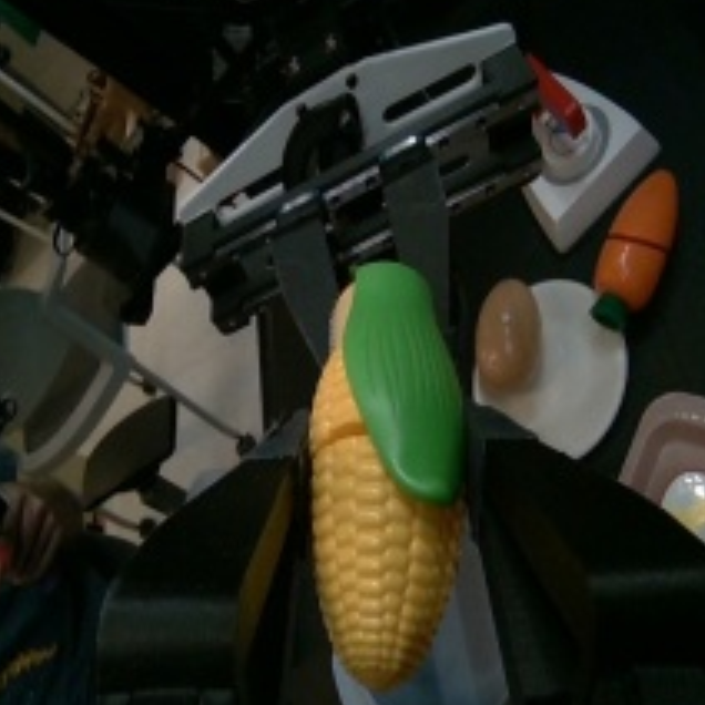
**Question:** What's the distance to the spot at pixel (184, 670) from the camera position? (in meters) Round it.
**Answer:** Roughly 0.07 meters from the viewpoint.

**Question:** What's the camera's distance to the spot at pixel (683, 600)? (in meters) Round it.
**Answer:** I'd say 0.07 meters.

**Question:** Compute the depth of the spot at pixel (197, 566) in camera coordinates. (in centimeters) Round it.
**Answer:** 8 centimeters, roughly.

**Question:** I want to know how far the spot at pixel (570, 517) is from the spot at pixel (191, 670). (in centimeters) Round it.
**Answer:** About 6 centimeters.

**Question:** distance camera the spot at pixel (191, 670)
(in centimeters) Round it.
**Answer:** The depth is 7 centimeters.

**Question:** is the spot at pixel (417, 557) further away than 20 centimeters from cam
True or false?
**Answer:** false

